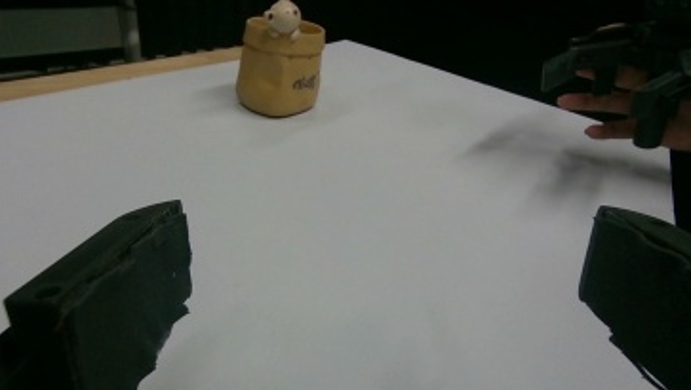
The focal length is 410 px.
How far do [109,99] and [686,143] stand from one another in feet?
1.780

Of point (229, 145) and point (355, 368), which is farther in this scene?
point (229, 145)

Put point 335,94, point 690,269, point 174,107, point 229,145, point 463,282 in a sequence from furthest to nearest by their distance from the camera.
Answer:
point 335,94, point 174,107, point 229,145, point 463,282, point 690,269

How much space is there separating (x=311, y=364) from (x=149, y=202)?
15.2 cm

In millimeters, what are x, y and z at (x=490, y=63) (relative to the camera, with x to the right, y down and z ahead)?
(290, -263, 832)

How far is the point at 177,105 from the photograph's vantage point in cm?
39.1

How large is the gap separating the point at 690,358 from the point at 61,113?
1.349 feet

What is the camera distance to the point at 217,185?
0.291 metres

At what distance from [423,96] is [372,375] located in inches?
16.32

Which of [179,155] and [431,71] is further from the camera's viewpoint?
[431,71]

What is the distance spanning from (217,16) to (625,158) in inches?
93.47

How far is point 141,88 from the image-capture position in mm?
410

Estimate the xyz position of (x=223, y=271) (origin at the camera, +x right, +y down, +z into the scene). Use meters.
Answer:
(-0.066, 0.041, 0.222)

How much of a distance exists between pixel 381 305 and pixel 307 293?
40 millimetres

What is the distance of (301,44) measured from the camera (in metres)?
0.376

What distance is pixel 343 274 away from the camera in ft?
0.770

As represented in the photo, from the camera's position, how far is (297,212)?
278 mm

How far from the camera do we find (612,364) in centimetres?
21.1

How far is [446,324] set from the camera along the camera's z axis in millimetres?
216

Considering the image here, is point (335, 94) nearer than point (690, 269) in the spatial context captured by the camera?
No

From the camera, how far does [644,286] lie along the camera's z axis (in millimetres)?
73

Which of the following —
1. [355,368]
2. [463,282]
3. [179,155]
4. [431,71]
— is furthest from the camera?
[431,71]

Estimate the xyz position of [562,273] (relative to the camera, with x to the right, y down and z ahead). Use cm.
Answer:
(14.3, 5.2, 26.9)
